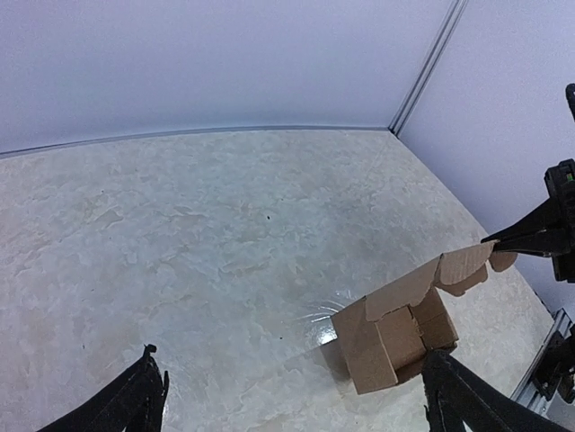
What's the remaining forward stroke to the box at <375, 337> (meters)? 0.141 meters.
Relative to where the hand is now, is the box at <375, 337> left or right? Right.
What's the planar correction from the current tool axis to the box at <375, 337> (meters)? 0.083 meters to the right and 0.141 meters down.
